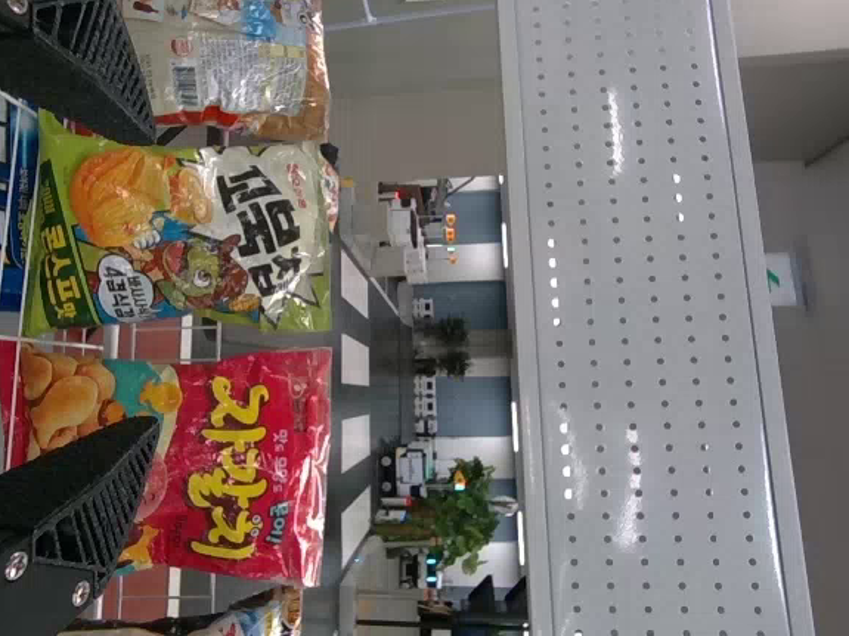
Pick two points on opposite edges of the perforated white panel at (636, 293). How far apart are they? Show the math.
True span ≈ 19.1 cm
Endpoints: (512, 301), (766, 285)
Span in pixels = √((766 - 512)² + (301 - 285)²) = 255 px
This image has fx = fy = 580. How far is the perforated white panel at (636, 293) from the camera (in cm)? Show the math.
Distance = focal length · true span / span in pixels = 580 · 19.1 / 255 = 43.4 cm
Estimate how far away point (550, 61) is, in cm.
49.0
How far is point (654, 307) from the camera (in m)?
0.45
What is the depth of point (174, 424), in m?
0.40
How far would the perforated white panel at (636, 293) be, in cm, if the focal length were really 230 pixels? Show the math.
Distance = focal length · true span / span in pixels = 230 · 19.1 / 255 = 17.2 cm
